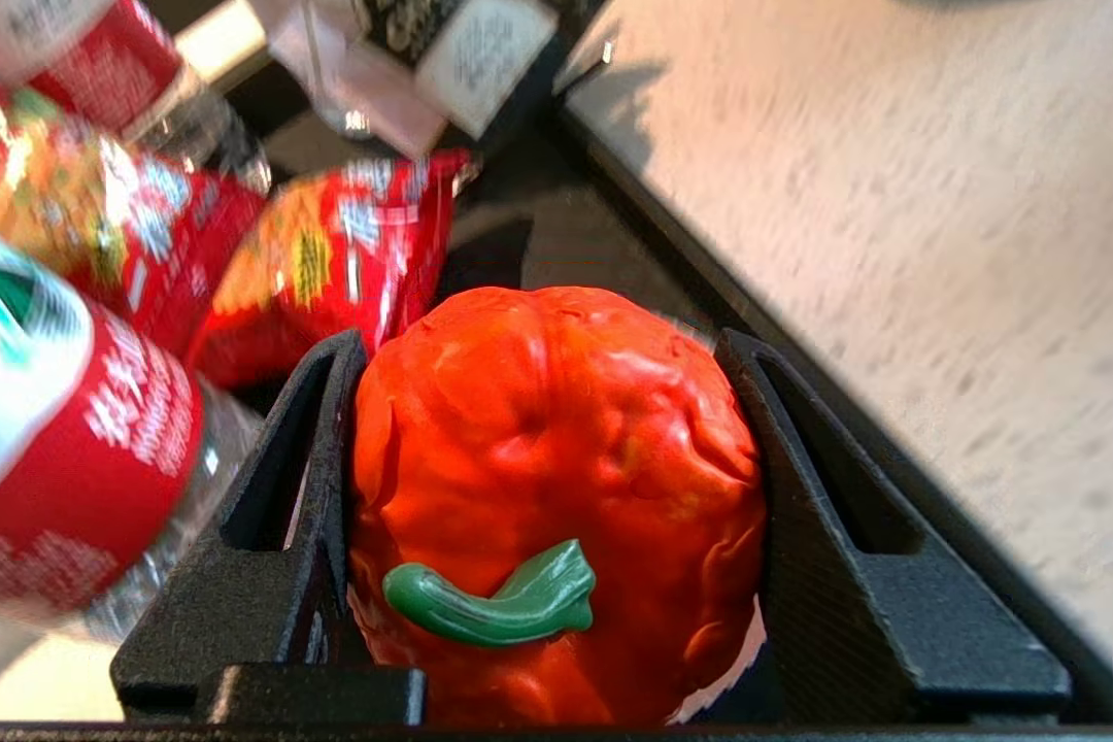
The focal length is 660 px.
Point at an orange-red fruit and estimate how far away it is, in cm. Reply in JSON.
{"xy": [548, 453], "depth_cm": 8.3}
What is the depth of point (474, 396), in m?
0.083
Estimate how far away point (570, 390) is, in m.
0.083
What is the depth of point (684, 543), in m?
0.080
